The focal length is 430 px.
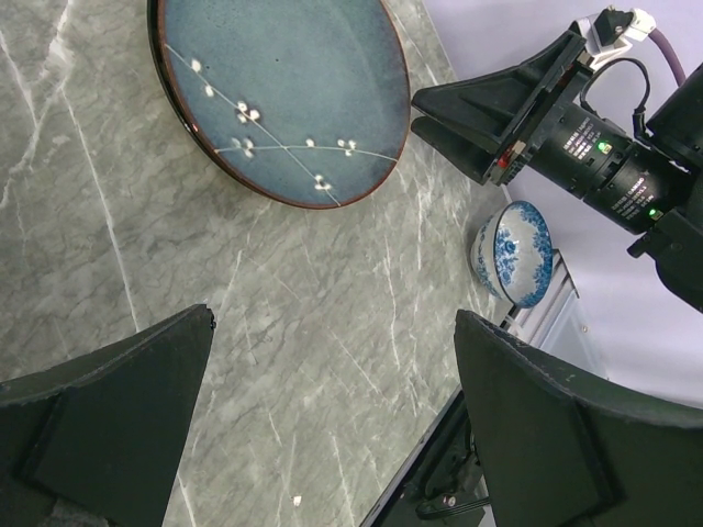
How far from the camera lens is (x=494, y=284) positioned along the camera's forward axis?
451 mm

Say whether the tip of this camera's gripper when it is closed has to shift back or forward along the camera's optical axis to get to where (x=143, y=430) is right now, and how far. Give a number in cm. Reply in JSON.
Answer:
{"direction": "back", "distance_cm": 4.9}

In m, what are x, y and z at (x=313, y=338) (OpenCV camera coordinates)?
(-0.031, 0.062, 0.369)

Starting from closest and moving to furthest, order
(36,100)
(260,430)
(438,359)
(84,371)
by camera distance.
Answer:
(84,371)
(36,100)
(260,430)
(438,359)

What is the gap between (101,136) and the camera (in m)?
0.28

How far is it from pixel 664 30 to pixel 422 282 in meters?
0.33

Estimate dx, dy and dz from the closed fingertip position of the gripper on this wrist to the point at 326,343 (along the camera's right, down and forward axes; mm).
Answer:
(-14, 49, 227)

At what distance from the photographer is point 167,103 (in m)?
0.30

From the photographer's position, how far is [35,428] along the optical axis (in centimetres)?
6.7

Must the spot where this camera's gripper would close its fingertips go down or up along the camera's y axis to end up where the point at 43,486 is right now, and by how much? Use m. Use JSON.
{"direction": "down", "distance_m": 0.018}

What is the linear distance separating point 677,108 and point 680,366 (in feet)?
1.64

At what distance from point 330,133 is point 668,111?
0.781ft

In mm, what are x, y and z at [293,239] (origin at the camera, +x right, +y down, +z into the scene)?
(-47, -22, 362)

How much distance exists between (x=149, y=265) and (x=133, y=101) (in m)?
0.11

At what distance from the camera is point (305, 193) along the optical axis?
0.32m

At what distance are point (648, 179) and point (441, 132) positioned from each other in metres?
0.16

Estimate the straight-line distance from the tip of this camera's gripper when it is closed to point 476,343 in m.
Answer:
0.05

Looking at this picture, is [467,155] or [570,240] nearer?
[467,155]

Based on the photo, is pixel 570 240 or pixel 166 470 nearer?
pixel 166 470

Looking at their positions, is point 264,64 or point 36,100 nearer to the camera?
point 36,100

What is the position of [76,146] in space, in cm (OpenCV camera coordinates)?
(-17.3, -7.6, 26.8)

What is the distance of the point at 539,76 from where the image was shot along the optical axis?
307 mm

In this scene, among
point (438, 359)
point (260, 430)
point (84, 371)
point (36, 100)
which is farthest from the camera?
point (438, 359)

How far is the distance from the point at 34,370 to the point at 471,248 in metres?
0.41

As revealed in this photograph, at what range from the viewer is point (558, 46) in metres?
0.30

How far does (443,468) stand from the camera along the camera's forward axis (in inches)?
17.46

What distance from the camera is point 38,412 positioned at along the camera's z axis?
6.7 cm
